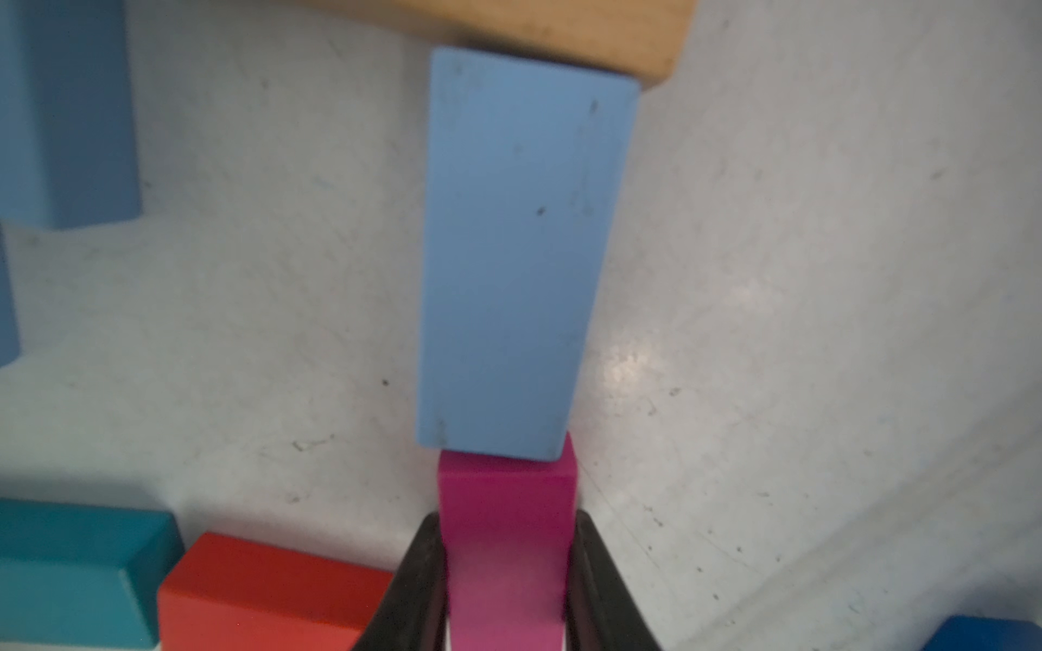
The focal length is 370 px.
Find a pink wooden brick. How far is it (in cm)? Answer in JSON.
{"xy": [508, 500], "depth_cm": 7.1}
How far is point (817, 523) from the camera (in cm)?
9.8
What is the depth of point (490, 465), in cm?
7.1
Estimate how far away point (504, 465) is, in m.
0.07
